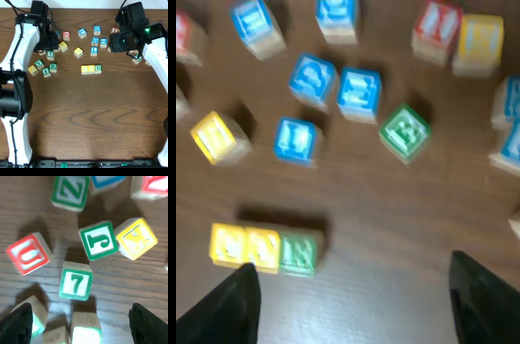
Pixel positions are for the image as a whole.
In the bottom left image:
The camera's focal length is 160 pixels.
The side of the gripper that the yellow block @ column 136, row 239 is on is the right.
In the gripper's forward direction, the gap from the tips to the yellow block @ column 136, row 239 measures 73 mm.
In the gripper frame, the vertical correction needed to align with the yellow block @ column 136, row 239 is 19 mm up.
